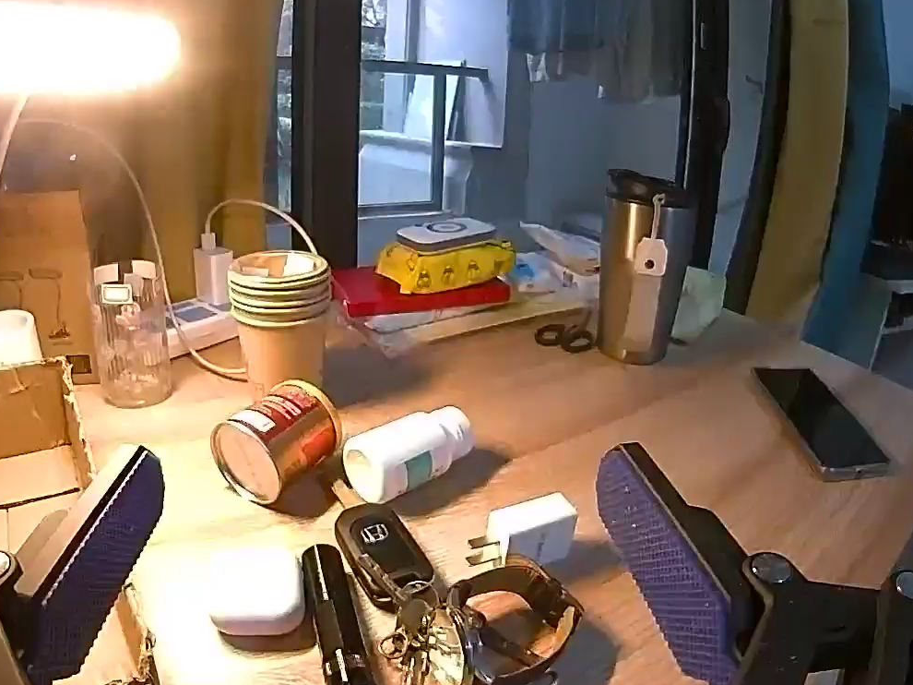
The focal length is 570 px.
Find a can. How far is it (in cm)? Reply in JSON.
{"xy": [266, 446], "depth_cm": 29.7}
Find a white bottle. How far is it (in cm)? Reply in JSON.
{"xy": [410, 450], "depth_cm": 31.4}
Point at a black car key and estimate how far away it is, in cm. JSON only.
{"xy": [385, 554], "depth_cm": 25.8}
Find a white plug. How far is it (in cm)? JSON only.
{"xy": [538, 529], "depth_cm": 25.1}
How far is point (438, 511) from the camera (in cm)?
31.3
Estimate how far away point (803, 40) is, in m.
0.834
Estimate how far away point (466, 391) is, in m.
0.450
